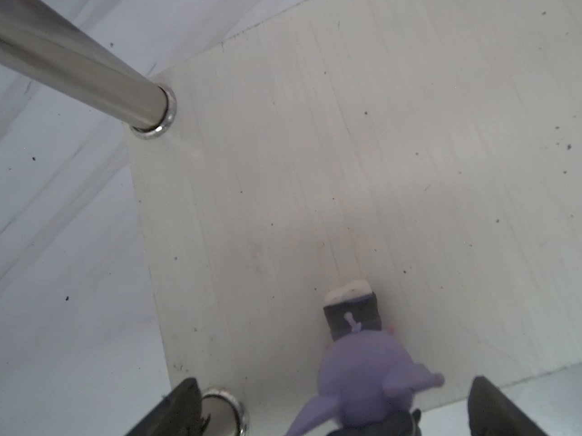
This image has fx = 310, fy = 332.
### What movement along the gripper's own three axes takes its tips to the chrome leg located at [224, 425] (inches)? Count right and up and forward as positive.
-1.9, -1.8, 0.8

